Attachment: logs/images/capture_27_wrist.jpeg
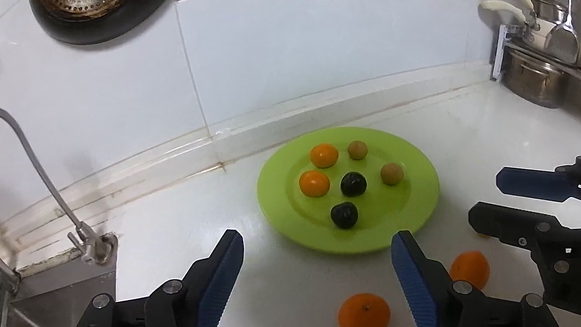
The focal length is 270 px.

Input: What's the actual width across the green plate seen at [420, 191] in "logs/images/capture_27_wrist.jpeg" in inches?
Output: about 8.6 inches
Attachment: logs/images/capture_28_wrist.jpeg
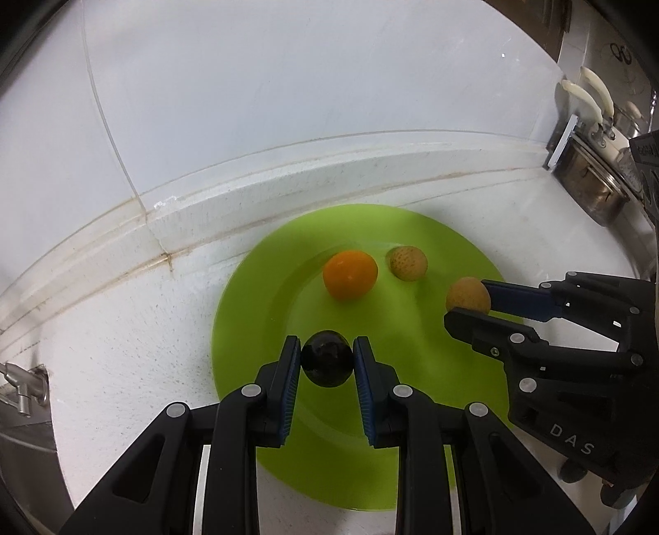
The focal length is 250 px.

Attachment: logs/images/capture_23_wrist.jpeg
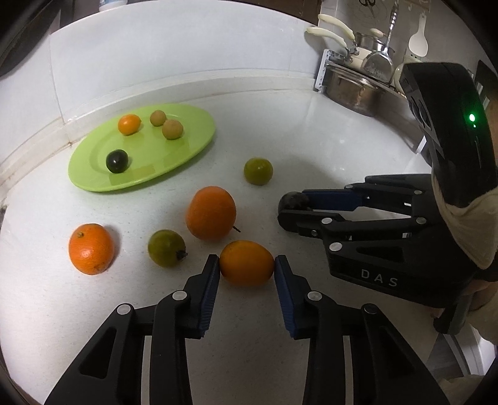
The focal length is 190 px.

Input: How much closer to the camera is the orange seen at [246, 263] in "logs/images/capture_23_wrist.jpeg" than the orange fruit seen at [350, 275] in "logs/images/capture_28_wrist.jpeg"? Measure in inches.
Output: 2.0 inches
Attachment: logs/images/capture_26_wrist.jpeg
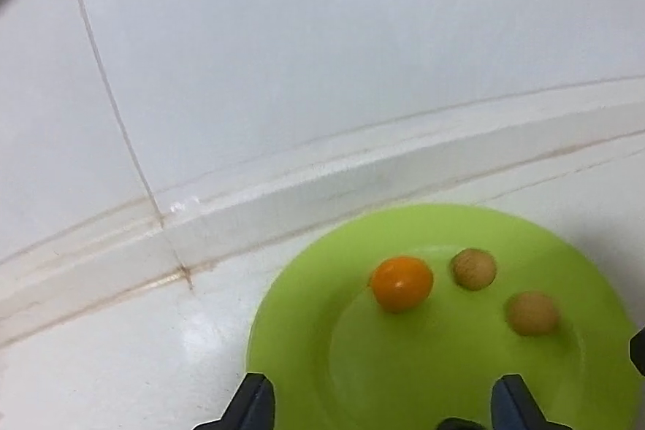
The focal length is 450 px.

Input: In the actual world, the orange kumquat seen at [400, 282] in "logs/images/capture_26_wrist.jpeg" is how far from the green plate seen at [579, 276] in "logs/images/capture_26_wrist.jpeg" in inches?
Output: about 4.5 inches
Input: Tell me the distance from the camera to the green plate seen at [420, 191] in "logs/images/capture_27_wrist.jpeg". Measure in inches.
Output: about 11.7 inches
